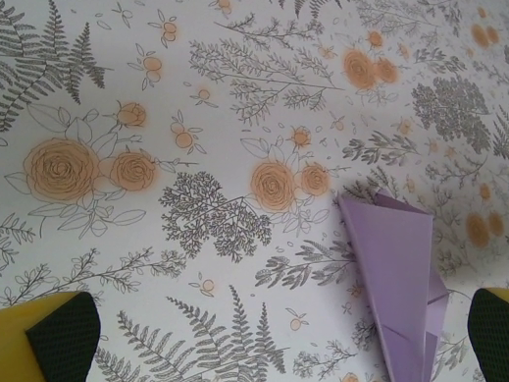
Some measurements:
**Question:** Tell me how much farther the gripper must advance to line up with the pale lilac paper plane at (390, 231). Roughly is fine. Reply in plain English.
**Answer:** Still 17 cm.

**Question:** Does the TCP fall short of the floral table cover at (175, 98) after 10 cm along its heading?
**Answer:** yes

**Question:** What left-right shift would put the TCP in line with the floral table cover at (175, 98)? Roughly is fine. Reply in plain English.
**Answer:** 8 cm to the left, more or less.

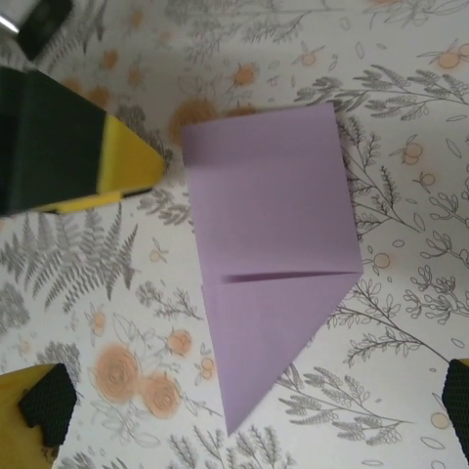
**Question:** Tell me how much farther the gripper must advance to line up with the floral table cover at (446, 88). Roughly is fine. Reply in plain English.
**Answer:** Still 17 cm.

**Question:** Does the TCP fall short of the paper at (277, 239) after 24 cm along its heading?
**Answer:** no

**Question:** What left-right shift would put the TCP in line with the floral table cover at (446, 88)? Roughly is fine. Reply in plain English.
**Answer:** 12 cm to the right, more or less.

